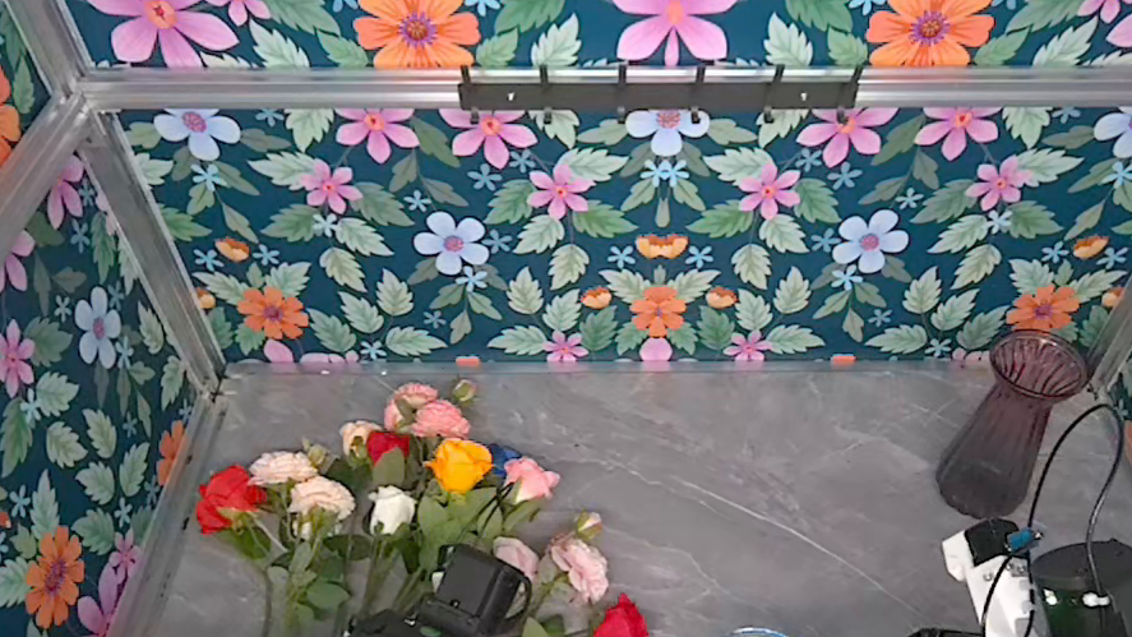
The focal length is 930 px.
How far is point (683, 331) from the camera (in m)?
1.214
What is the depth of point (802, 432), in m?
1.158
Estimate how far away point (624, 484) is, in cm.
110.7
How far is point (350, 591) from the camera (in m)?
1.002
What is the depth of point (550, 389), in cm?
120.5
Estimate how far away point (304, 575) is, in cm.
98.5
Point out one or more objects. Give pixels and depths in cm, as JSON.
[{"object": "red rose stem", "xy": [620, 629], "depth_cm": 94.5}, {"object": "dark purple glass vase", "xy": [988, 469], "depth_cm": 106.2}]
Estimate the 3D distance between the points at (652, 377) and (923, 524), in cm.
38.3
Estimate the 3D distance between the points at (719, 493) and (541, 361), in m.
0.320
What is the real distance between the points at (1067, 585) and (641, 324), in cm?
75.0
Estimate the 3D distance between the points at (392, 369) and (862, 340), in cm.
62.7
